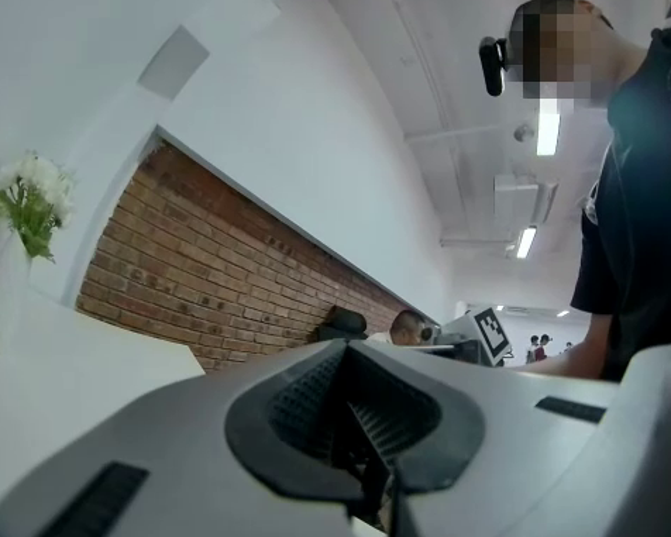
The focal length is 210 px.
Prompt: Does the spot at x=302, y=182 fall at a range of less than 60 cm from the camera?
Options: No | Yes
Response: No

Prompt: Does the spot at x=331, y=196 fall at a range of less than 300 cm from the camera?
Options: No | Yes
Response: Yes

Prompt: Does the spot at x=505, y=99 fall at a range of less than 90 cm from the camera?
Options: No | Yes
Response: No

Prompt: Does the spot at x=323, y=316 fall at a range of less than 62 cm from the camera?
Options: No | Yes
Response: No

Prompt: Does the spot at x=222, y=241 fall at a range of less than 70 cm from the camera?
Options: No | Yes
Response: No

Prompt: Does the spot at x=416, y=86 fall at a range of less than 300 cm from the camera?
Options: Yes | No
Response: Yes

